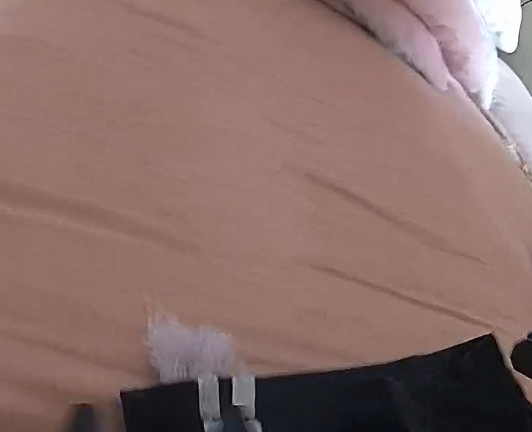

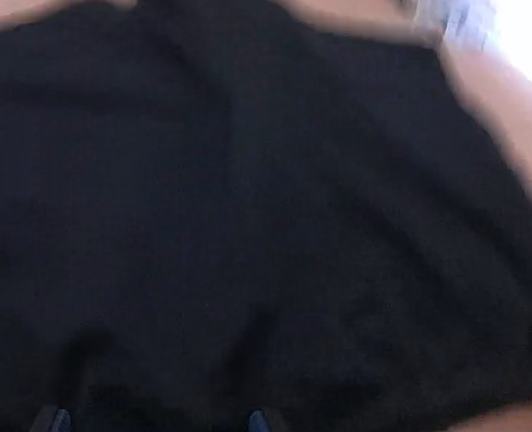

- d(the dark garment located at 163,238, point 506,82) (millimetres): 356
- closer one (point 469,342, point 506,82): point 469,342
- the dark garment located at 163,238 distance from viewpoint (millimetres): 136
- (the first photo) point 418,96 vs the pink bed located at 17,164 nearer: pink bed located at 17,164
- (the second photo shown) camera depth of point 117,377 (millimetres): 107
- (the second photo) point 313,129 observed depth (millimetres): 187
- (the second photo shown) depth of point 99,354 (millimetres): 109
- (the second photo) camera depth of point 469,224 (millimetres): 187
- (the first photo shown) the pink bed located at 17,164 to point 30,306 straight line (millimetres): 58
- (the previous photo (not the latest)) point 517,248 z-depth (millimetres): 399
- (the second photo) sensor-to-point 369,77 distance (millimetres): 231
